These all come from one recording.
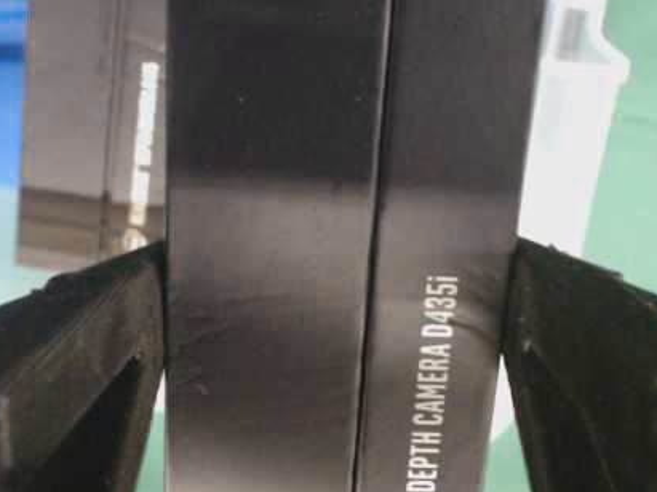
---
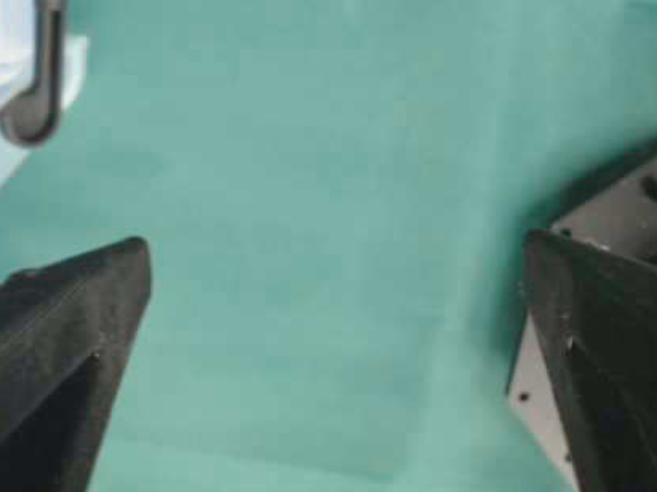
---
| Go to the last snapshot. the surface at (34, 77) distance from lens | 31 cm |
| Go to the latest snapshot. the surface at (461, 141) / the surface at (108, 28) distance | 15 cm |
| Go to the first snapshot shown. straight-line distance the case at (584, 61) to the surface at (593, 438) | 21 cm |
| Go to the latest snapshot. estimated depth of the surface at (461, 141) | 43 cm |
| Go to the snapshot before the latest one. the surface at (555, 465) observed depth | 13 cm |
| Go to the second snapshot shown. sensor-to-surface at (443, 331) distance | 46 cm |
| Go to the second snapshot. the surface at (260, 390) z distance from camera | 47 cm |
